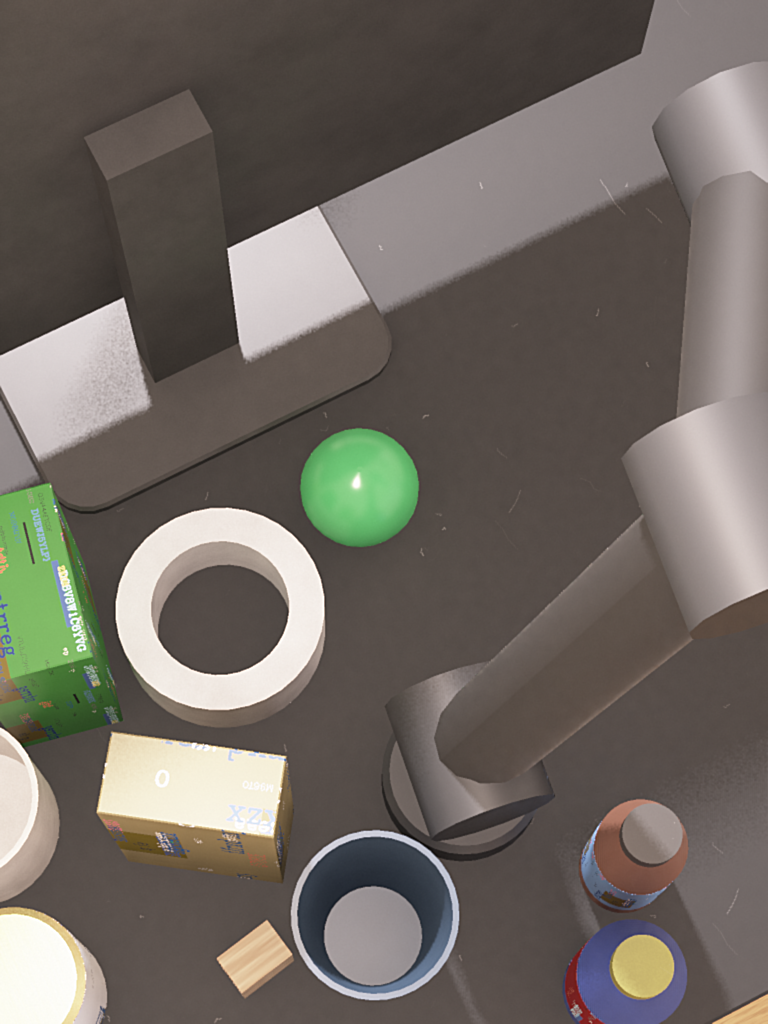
(1) Is the block located at (255, 959) out past 0.6 m from the camera? True or false?
Solution: true
(2) Is the bottle located at (625, 976) out past 2 m from the camera? True or false?
Solution: false
(3) Is the spot at (110, 921) out past 0.6 m from the camera? True or false?
Solution: true
(4) Is the spot at (163, 188) out past 2 m from the camera? True or false?
Solution: false
(5) Is the spot at (666, 400) out past 2 m from the camera? True or false?
Solution: false
(6) Is the spot at (98, 266) out past 3 m from the camera? True or false?
Solution: false
(7) Report the point-to-point distance between the bottle located at (625, 976) and the spot at (110, 921). (in metres)
Solution: about 0.298 m
